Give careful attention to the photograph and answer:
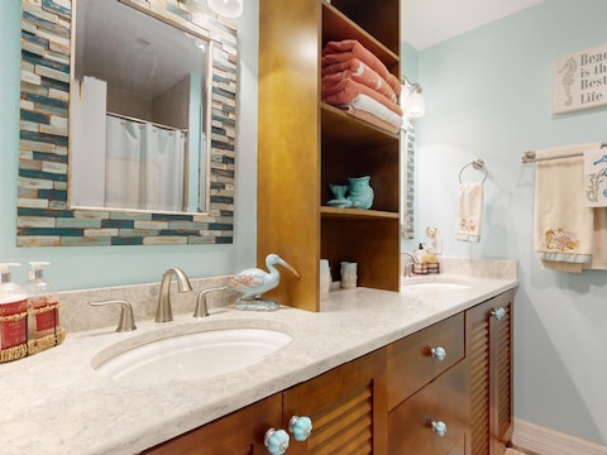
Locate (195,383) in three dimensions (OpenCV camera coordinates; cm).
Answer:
(-17, 25, 55)

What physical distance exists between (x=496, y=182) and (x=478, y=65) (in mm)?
741

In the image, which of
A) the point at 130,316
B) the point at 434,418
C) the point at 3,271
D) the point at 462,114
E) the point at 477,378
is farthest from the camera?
the point at 462,114

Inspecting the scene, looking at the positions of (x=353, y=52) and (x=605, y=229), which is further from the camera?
(x=605, y=229)

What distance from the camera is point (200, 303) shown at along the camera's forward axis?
1.00 meters

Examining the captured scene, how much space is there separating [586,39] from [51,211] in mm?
2379

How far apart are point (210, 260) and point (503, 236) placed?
65.3 inches

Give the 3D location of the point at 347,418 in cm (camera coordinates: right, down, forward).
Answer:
(10, 43, 75)

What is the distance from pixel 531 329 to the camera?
70.6 inches

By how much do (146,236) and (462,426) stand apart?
4.19 feet

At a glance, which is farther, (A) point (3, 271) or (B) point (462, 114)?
(B) point (462, 114)

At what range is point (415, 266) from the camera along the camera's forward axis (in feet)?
6.76

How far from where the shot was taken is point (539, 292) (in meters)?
1.77

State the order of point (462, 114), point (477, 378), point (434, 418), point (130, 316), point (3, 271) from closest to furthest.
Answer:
point (3, 271), point (130, 316), point (434, 418), point (477, 378), point (462, 114)

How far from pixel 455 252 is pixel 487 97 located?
95 centimetres

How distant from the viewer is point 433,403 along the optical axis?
1052mm

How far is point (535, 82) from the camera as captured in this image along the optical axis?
5.98 ft

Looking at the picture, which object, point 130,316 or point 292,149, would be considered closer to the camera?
point 130,316

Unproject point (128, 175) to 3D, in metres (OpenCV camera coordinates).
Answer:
(-0.49, -0.15, 0.96)

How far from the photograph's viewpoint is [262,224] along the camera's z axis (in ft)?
4.06

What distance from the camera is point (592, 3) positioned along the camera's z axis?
165cm

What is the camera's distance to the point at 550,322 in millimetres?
1733

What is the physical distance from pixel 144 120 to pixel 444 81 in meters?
1.92
